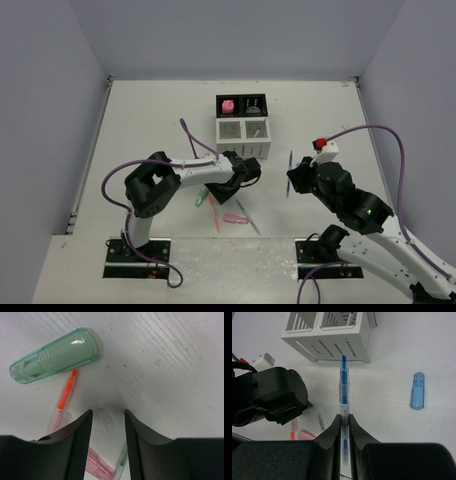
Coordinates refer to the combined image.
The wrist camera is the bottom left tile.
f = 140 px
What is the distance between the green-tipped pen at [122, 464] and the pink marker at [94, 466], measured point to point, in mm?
39 mm
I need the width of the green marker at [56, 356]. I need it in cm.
2.5 cm
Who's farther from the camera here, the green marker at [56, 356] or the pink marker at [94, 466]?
the pink marker
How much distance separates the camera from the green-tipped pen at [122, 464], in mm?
188 mm
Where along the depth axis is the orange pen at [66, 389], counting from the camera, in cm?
13.4 cm
